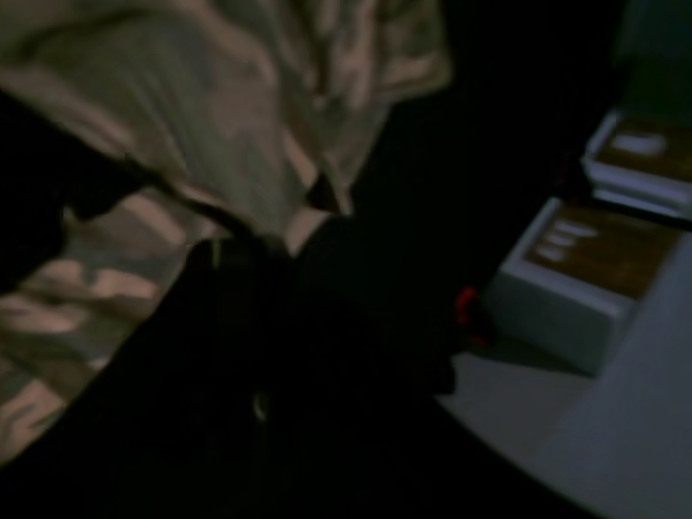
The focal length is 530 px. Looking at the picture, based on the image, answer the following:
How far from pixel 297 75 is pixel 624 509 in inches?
61.01

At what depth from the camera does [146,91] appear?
0.593 ft

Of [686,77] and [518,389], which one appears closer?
[686,77]

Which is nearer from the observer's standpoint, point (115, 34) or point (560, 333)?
point (115, 34)

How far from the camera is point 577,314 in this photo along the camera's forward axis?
1.50 metres

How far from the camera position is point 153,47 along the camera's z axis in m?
0.18

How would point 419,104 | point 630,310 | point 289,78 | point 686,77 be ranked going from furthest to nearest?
1. point 630,310
2. point 686,77
3. point 419,104
4. point 289,78

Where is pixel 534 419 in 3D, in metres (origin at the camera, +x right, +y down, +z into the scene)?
(0.512, 0.453, 1.577)

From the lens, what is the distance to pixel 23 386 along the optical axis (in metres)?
0.19

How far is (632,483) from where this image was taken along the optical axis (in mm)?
1448

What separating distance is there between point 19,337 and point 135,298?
0.05m

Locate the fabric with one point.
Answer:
(208, 61)

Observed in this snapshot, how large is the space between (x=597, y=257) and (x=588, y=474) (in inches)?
22.33

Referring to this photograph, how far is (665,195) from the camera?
153.1 cm

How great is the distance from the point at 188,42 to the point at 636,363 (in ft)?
5.43

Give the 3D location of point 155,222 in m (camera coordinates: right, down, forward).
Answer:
(-0.075, -0.015, 0.199)

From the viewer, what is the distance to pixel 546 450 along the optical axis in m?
1.53

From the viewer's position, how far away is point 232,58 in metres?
0.21
